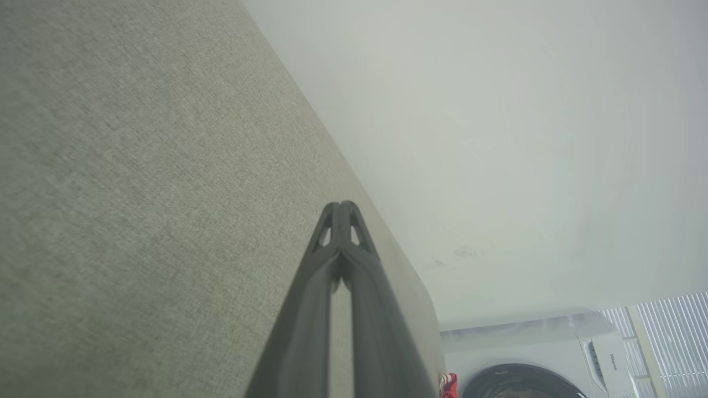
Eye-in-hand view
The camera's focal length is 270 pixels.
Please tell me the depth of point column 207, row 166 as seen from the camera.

Roughly 0.195m.

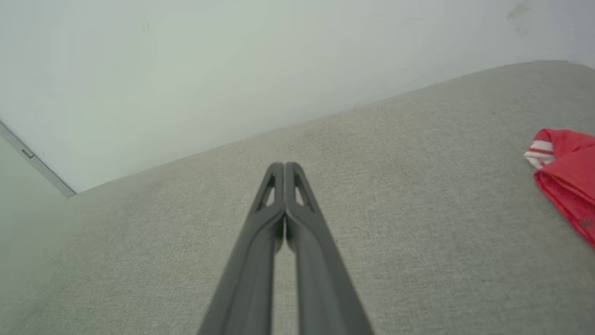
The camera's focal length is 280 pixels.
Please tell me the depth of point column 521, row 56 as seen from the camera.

Roughly 0.579m.

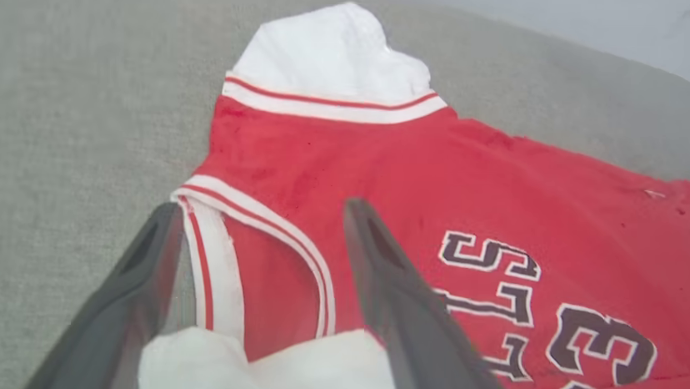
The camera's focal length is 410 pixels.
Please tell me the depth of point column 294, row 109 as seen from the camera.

Roughly 0.266m.

